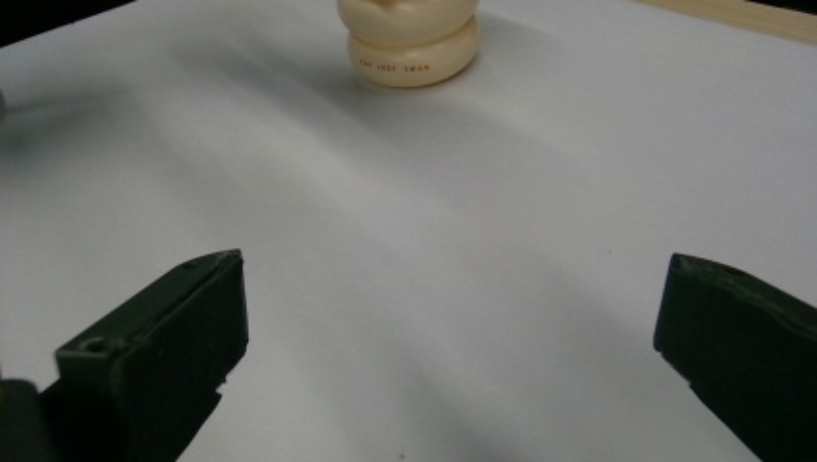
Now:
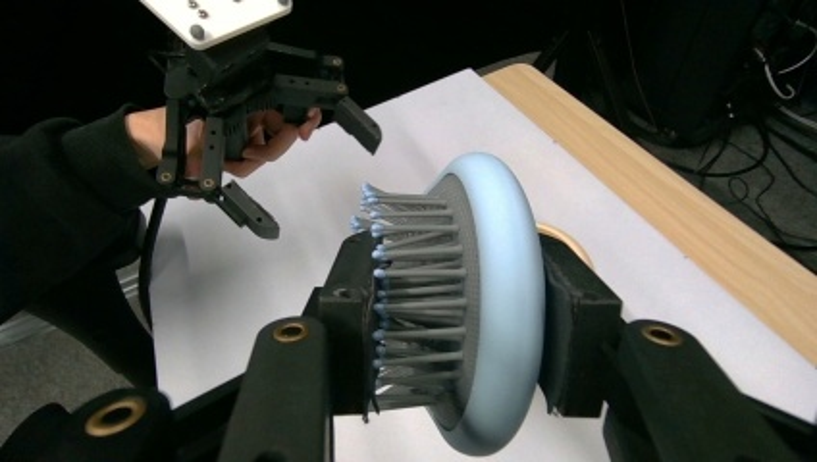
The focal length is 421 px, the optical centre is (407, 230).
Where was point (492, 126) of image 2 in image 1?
out of view
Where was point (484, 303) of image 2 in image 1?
out of view
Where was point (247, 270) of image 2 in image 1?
[96, 92]
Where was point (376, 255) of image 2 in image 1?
moved
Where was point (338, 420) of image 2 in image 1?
[222, 171]
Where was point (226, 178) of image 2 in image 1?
[62, 29]
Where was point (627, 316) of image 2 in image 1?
[529, 30]
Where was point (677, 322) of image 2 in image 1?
[578, 23]
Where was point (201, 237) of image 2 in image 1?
[33, 82]
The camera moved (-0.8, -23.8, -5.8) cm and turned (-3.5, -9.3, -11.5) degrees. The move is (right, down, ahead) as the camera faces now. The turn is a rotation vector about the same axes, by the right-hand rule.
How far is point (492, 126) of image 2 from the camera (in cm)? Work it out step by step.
Match in image 1: out of view, so can't triangulate
Depth ≈ 55.4 cm
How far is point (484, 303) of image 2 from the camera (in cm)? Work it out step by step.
Match in image 1: out of view, so can't triangulate
Depth ≈ 7.9 cm
